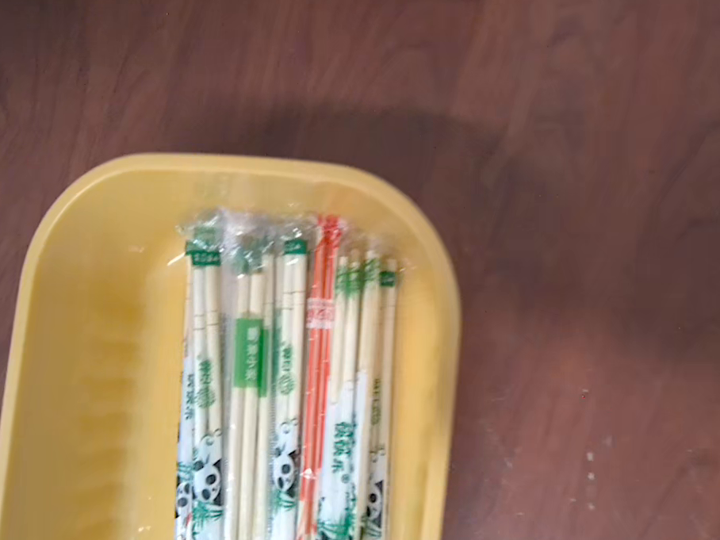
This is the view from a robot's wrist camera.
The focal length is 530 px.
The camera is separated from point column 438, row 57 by 25 cm.
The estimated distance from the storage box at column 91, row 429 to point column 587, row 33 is 27 cm.
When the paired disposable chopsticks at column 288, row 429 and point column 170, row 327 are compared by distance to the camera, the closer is the paired disposable chopsticks at column 288, row 429.
